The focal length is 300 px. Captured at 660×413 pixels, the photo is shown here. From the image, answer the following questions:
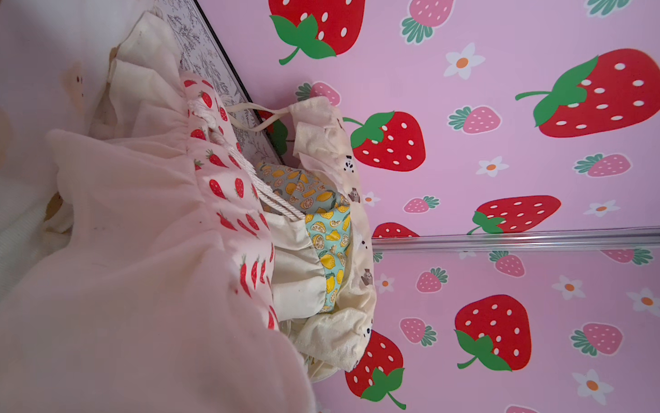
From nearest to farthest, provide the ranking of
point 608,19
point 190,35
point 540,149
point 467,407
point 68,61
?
1. point 68,61
2. point 190,35
3. point 608,19
4. point 540,149
5. point 467,407

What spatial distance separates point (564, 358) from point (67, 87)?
995 millimetres

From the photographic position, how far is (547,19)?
51.0cm

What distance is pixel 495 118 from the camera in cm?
64.8

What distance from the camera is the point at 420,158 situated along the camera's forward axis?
75.0cm

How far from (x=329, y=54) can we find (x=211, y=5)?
23.2 centimetres

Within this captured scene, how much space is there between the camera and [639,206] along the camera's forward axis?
0.786 m

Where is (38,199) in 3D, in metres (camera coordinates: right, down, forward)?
(-0.196, -0.004, 0.177)

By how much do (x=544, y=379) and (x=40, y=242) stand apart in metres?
0.943

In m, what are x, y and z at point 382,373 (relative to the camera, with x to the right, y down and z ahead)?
(0.131, 0.416, 0.835)

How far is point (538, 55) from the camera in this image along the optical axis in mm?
553

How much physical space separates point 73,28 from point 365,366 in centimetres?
89.1

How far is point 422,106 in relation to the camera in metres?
0.644

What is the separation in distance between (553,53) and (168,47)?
59.3 cm

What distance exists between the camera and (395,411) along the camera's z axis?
0.784m

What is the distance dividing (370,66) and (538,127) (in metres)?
0.352

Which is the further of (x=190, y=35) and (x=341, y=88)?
(x=341, y=88)

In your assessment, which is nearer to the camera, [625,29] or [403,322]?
[625,29]

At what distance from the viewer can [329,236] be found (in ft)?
1.353

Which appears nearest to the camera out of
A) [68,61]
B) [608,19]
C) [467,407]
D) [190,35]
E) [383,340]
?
[68,61]

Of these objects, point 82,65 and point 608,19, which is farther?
point 608,19

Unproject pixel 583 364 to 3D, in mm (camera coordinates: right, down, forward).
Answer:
(547, 323, 751)

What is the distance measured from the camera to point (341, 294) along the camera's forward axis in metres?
0.443
